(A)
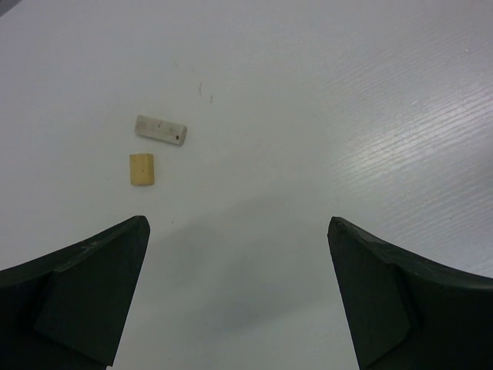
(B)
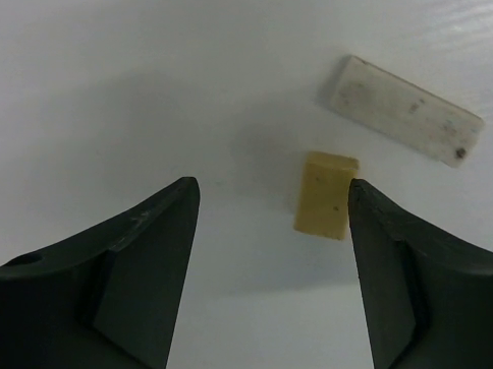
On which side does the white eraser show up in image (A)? left
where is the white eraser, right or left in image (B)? right
